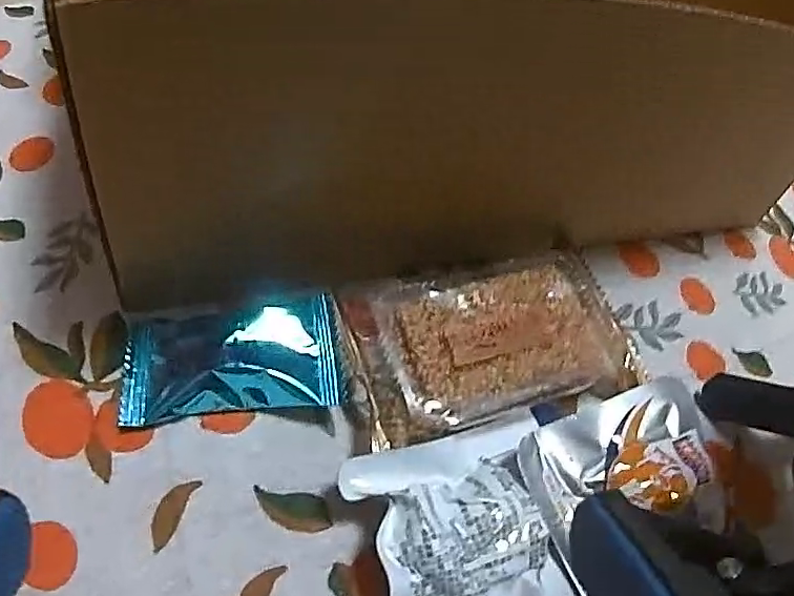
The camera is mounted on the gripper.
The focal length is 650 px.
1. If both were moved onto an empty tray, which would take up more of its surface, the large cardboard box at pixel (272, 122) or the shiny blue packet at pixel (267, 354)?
the large cardboard box
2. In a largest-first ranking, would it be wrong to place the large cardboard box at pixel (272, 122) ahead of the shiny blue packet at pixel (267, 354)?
no
